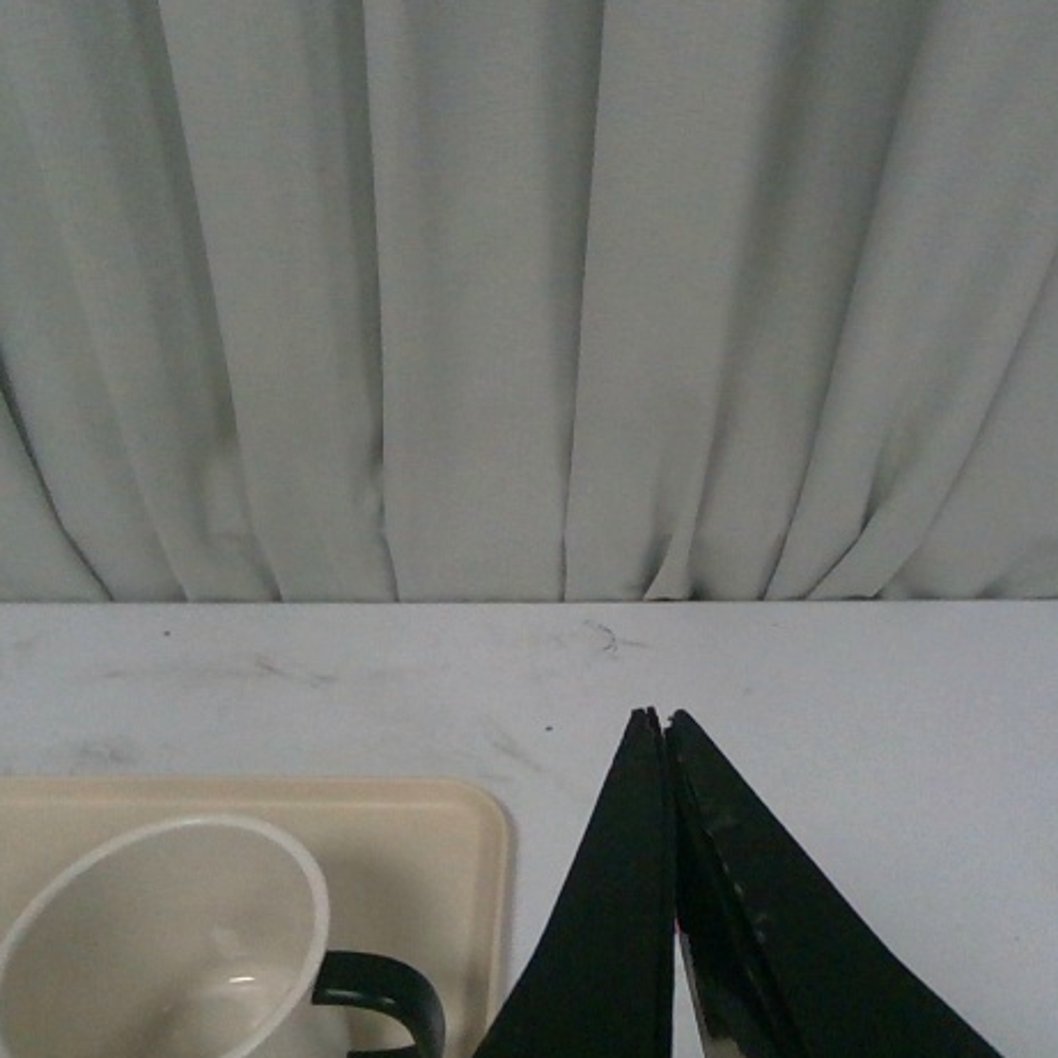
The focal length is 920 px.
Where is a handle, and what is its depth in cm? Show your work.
Location: (382, 1001)
Edge pixels: (329, 1006), (441, 1006)
Apparent span = 441 − 329 = 112 px
Physical span ≈ 3.4 cm
Depth = focal length × physical span ÷ apparent span = 920 × 3.4 ÷ 112 = 27.9 cm
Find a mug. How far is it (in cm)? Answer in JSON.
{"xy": [159, 960], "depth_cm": 32.6}
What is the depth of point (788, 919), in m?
0.07
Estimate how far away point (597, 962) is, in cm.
6.4
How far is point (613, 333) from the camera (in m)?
0.43
